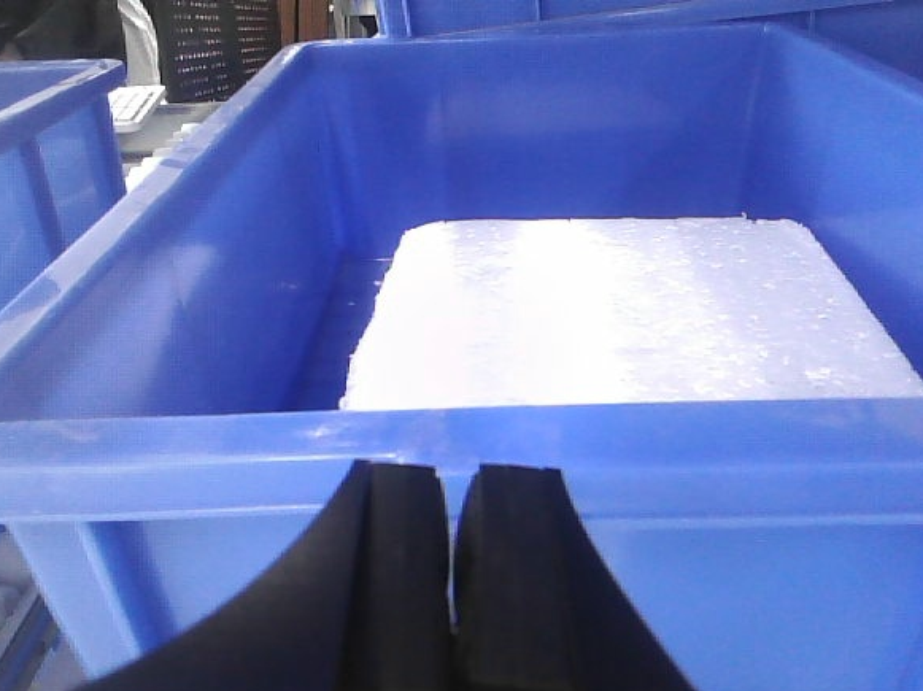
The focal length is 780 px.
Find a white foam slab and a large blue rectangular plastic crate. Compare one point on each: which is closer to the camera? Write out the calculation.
White foam slab: at (625, 310), depth ≈ 38.3 cm
Large blue rectangular plastic crate: at (181, 318), depth ≈ 29.9 cm
Comparison: 29.9 < 38.3
Answer: large blue rectangular plastic crate
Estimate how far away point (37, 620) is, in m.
0.355
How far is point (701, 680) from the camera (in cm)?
20.9
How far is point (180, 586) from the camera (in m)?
0.193
